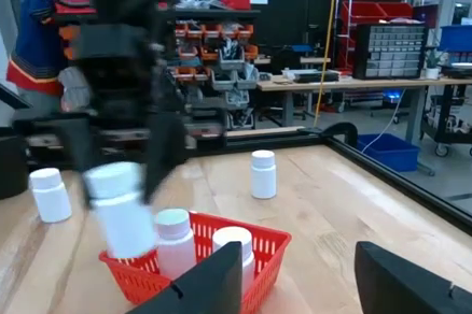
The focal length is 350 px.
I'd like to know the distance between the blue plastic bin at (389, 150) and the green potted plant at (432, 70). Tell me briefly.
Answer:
Best guess: 68.4 centimeters.
